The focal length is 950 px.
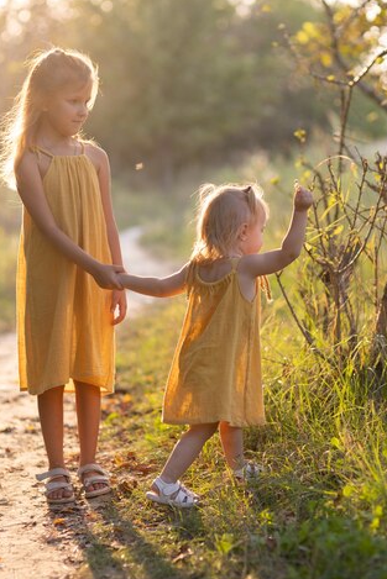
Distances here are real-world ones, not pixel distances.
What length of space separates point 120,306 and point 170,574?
147cm

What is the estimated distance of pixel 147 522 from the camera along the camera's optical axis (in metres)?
4.01

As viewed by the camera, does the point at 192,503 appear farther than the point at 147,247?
No

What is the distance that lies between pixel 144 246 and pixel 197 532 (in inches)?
563

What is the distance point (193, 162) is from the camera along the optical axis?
1327 inches

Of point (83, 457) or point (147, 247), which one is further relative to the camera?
point (147, 247)

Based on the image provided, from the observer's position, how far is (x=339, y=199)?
15.3ft

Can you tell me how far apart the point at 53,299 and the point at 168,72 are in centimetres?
2724

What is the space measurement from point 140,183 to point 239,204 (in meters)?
28.5

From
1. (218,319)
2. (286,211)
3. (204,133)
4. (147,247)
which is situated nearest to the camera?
(218,319)

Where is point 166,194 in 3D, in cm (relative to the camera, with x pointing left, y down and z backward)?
(84, -295, -2939)

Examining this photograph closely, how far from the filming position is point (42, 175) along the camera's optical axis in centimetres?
429

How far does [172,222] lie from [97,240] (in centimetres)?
1700

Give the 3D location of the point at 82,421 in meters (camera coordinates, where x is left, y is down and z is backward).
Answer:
(0.53, 0.63, -4.54)

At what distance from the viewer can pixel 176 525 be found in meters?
3.83

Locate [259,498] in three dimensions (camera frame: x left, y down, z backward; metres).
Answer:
(-0.27, 0.85, -3.88)

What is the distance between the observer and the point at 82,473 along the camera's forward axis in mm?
4535

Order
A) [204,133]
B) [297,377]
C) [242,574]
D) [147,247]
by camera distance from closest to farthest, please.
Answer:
[242,574] → [297,377] → [147,247] → [204,133]

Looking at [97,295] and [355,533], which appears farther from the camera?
[97,295]

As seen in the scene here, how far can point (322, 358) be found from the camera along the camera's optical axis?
469 centimetres

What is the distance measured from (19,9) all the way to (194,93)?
19.9 feet

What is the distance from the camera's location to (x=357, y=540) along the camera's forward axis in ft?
10.5

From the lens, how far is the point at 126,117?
31.4 metres
